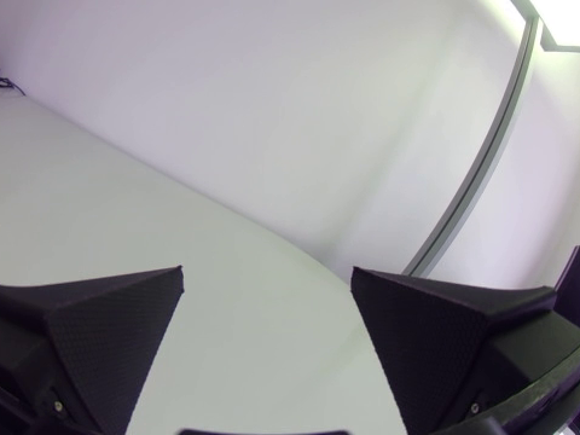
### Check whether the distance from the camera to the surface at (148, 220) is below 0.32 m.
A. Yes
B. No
B. No

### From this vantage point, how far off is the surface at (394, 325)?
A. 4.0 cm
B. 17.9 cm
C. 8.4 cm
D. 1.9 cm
C. 8.4 cm

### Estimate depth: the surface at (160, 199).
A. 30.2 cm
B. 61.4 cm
B. 61.4 cm

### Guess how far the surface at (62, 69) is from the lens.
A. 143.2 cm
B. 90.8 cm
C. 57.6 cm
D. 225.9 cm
C. 57.6 cm

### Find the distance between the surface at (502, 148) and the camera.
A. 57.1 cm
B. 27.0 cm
A. 57.1 cm

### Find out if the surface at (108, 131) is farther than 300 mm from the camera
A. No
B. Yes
B. Yes

